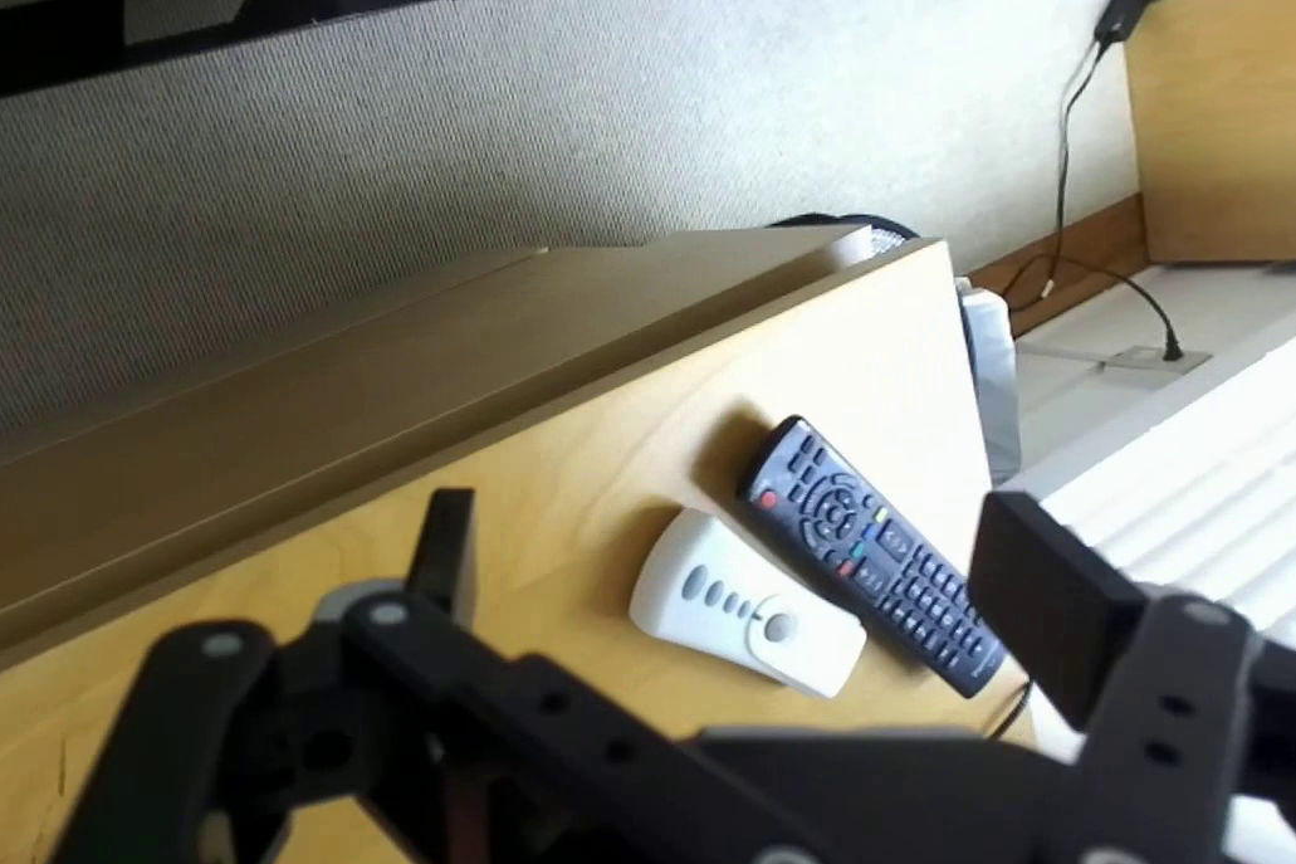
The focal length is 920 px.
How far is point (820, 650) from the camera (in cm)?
44.1
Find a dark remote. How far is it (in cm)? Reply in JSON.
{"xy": [873, 555], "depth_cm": 45.2}
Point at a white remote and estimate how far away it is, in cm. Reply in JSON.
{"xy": [748, 605], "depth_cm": 41.7}
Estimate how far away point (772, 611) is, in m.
0.424
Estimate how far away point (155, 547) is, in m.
0.382
